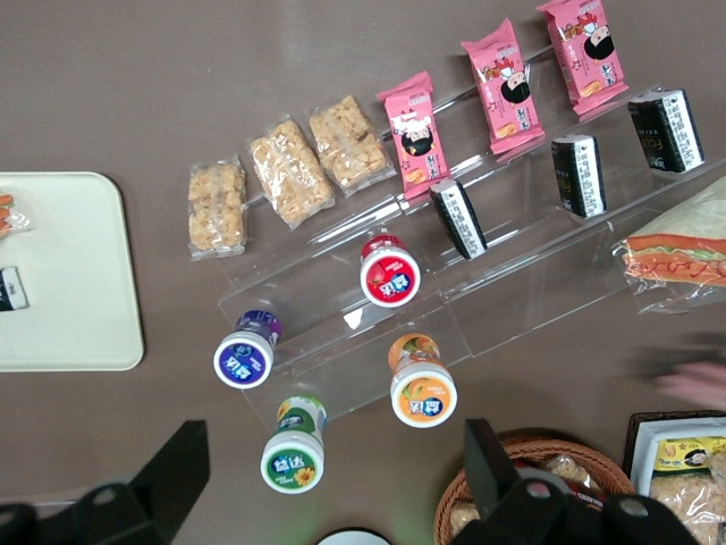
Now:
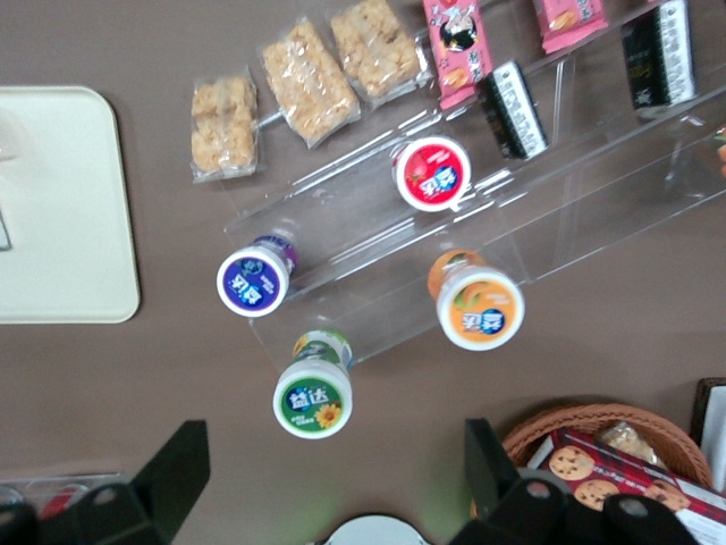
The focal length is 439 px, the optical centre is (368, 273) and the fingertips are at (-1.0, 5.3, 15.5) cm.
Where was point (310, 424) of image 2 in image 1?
[290, 482]
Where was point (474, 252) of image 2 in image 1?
[426, 335]
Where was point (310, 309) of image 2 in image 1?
[291, 378]
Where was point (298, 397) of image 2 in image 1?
[281, 463]
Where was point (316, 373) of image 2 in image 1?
[295, 444]
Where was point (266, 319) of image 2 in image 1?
[254, 389]
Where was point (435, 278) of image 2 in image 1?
[393, 358]
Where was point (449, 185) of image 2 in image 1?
[403, 287]
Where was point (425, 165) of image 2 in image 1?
[384, 272]
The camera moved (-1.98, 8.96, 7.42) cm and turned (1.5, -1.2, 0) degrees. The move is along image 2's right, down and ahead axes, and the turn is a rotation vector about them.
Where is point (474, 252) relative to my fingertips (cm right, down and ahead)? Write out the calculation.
Same point in image 1: (426, 335)
Lens distortion: small
Without the rotation = (426, 335) rotated by (-1.5, 1.2, 0) degrees = (436, 347)
Parallax in y = 347 - 252 = 95 px
Pixels from centre = 347 - 273 = 74 px
Depth = (focal length * move down - pixels from centre * move ahead) / parallax = (439 * 8.96 - 74 * 7.42) / 95 = (3933.44 - 549.08) / 95 = 3384.36 / 95 = 35.6 cm
Right of the camera = (x - centre x) * depth / focal length = (474 - 368) * 35.6 / 439 = 8.6 cm
Down from the camera = (y - centre y) * depth / focal length = (252 - 273) * 35.6 / 439 = -1.7 cm
Offset = (right, down, depth) - fingertips = (8.6, -1.7, 35.6) - (-1.0, 5.3, 15.5) = (9.6, -7.0, 20.1) cm
Is that point where the fingertips would close? no
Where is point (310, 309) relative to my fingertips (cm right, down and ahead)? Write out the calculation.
Same point in image 1: (291, 378)
Lens distortion: small
Without the rotation = (291, 378) rotated by (-1.5, 1.2, 0) degrees = (300, 390)
Parallax in y = 390 - 309 = 81 px
Pixels from centre = 390 - 273 = 117 px
Depth = (focal length * move down - pixels from centre * move ahead) / parallax = (439 * 8.96 - 117 * 7.42) / 81 = (3933.44 - 868.14) / 81 = 3065.3 / 81 = 37.8 cm
Right of the camera = (x - centre x) * depth / focal length = (310 - 368) * 37.8 / 439 = -5.0 cm
Down from the camera = (y - centre y) * depth / focal length = (309 - 273) * 37.8 / 439 = 3.1 cm
Offset = (right, down, depth) - fingertips = (-5.0, 3.1, 37.8) - (-1.0, 5.3, 15.5) = (-4.0, -2.2, 22.3) cm
Is that point where the fingertips would close? no
